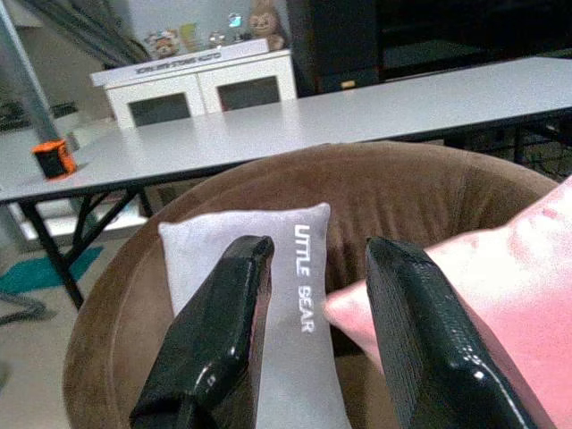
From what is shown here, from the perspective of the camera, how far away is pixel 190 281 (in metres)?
0.52

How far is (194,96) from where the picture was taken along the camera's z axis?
4.397ft

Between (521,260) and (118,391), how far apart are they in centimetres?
50.5

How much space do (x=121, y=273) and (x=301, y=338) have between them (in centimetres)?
30.5

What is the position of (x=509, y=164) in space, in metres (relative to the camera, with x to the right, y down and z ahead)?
(0.386, -0.086, 0.639)

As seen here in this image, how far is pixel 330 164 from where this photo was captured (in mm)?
691

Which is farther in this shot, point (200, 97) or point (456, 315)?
point (200, 97)

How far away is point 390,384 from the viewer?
80 millimetres

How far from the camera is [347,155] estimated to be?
69.9 centimetres

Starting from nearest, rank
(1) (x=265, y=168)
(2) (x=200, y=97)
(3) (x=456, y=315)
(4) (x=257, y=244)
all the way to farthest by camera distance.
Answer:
1. (3) (x=456, y=315)
2. (4) (x=257, y=244)
3. (1) (x=265, y=168)
4. (2) (x=200, y=97)

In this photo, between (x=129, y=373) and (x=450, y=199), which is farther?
(x=450, y=199)

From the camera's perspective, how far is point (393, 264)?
0.08m

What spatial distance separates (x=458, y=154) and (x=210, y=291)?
69.6cm

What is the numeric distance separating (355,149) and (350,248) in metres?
0.20

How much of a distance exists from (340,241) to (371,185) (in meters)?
0.12

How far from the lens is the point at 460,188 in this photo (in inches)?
24.57

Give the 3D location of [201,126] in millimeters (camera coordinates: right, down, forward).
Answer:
(-289, -285, 1188)

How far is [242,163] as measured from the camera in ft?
2.60

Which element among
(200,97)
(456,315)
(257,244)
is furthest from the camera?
(200,97)

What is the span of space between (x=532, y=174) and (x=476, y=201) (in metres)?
0.10

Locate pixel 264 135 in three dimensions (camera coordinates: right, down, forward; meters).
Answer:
(-0.068, -0.204, 0.951)

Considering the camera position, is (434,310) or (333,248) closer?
(434,310)

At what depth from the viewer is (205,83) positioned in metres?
1.32
